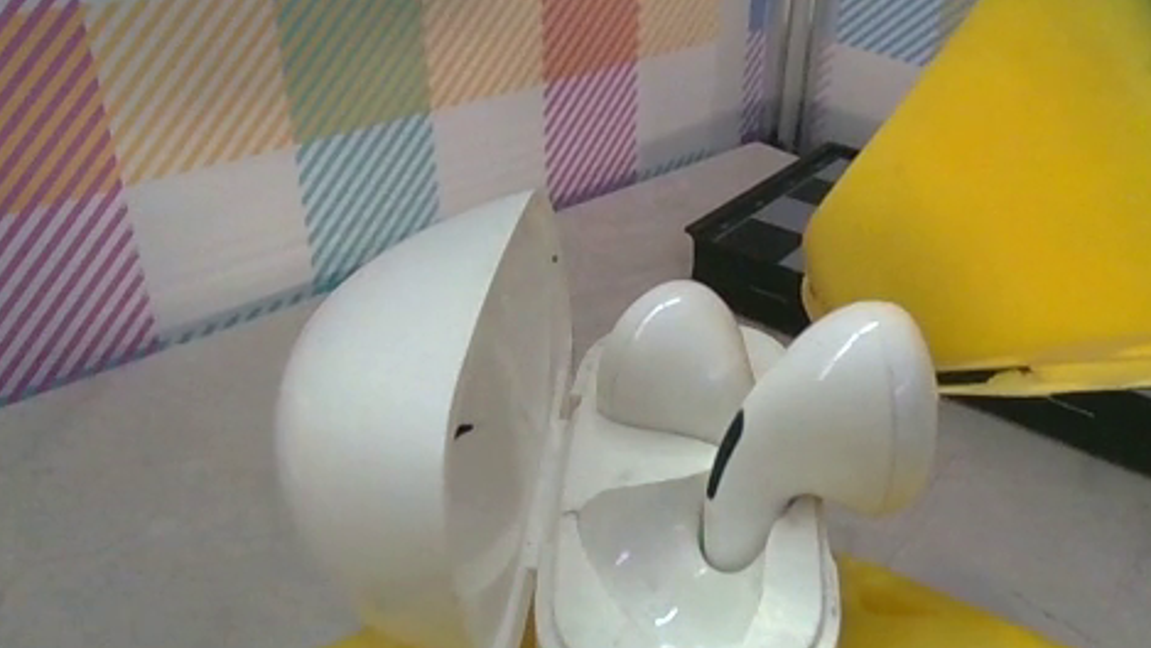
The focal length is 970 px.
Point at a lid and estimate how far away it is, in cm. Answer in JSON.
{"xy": [418, 443], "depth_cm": 5.6}
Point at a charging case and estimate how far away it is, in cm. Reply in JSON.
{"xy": [462, 484], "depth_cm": 5.9}
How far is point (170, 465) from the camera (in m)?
0.41
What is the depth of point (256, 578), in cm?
35.6
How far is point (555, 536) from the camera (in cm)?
6.5
